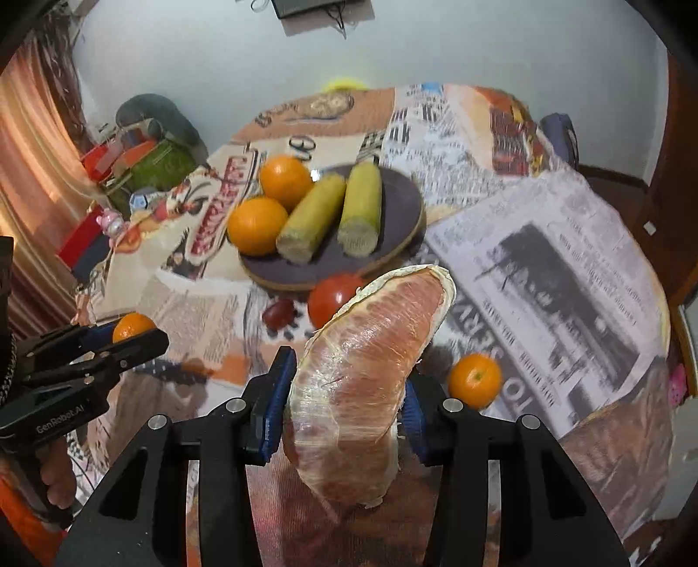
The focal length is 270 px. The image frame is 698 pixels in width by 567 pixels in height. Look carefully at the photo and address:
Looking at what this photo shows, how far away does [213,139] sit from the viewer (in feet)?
4.25

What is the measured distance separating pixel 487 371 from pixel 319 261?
167mm

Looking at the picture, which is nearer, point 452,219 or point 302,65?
point 452,219

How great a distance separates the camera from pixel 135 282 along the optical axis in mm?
310

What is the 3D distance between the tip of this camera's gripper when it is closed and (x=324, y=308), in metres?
0.05

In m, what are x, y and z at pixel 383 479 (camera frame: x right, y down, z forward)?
(0.016, 0.071, 0.082)

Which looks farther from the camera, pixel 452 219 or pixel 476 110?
pixel 476 110

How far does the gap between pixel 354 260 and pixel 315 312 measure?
0.237 ft

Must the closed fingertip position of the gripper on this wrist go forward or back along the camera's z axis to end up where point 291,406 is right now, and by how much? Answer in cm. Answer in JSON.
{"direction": "back", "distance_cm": 4.3}

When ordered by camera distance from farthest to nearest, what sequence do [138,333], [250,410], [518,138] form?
[518,138] > [138,333] > [250,410]

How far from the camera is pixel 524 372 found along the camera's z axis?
14.6 centimetres

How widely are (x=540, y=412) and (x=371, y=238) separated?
0.606ft

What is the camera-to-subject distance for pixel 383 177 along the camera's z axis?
28.4 centimetres

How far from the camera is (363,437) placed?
3.19 inches

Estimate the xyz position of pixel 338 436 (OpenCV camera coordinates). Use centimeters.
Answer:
(-0.1, 4.9, 8.1)

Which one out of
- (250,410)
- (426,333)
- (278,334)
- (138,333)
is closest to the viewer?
(250,410)

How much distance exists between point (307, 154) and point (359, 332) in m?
0.41

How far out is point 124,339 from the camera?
0.12 meters

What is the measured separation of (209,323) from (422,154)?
346 mm

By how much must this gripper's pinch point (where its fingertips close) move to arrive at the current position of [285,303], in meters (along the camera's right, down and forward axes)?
(-0.045, -0.025, 0.082)

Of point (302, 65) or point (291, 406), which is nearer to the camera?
point (291, 406)

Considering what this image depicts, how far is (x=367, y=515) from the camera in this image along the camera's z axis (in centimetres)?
11.1

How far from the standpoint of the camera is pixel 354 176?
10.40 inches

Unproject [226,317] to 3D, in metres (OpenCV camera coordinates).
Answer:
(-0.103, 0.026, 0.228)

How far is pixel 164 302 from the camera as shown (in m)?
0.26

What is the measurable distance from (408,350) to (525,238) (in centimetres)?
20.0

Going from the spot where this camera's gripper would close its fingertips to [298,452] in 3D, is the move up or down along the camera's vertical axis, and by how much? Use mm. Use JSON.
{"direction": "down", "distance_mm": 21}
